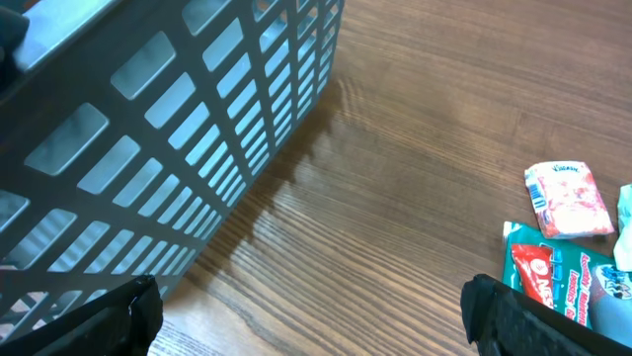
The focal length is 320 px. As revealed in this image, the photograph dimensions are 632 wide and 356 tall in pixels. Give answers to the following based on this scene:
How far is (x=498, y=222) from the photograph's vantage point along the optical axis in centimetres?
33.0

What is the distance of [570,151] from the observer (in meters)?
0.35

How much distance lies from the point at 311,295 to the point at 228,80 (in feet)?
0.73

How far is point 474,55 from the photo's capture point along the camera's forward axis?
407 millimetres

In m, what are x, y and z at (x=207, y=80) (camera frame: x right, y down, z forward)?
(-0.051, -0.046, 0.150)

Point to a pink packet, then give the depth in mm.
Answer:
(566, 198), 307 mm

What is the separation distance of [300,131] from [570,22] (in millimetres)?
387

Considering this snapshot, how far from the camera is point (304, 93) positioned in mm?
294

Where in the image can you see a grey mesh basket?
[148, 148]

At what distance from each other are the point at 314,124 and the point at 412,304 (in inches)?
8.66

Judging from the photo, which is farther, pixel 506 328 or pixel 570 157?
pixel 570 157

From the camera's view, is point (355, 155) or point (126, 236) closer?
point (126, 236)

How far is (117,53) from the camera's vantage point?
98mm

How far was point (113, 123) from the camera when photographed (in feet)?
0.37

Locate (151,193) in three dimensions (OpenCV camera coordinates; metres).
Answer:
(-0.085, 0.007, 0.164)

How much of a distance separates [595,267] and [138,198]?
38.3 cm

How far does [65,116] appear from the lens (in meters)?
0.10

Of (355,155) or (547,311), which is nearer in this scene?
(547,311)

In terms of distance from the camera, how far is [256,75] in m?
0.19
